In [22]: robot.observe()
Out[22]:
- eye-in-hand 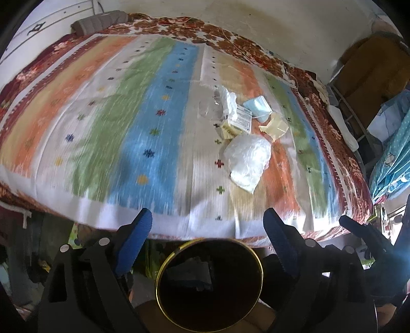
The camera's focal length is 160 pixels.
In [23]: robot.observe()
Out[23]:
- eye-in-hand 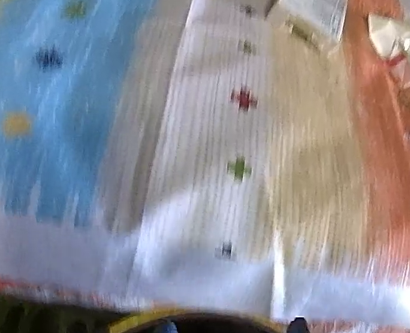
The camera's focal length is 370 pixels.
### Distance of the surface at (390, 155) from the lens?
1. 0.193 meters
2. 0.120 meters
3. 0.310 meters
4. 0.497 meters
3

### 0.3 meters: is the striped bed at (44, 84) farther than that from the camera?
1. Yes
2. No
2

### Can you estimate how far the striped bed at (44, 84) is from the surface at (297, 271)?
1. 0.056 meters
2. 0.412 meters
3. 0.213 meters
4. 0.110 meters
3

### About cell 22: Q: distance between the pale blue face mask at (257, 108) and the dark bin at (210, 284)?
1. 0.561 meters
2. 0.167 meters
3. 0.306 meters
1

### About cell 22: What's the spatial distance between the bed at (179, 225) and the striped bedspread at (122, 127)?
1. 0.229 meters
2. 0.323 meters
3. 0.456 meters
1

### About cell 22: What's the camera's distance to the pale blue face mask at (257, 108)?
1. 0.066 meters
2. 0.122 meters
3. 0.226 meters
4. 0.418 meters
4

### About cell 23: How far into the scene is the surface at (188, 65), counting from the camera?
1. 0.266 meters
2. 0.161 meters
1

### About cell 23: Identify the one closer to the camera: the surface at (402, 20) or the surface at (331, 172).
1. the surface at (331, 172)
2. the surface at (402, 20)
1

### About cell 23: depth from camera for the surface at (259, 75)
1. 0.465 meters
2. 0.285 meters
2

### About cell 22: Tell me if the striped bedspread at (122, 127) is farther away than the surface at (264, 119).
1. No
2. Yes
1

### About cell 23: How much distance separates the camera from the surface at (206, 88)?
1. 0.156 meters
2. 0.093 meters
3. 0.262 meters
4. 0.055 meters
3

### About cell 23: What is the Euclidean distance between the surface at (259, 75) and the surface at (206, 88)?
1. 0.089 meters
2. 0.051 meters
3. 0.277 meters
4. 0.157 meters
2

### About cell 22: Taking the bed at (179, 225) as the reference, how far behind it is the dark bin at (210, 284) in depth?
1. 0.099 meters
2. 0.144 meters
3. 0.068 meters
2

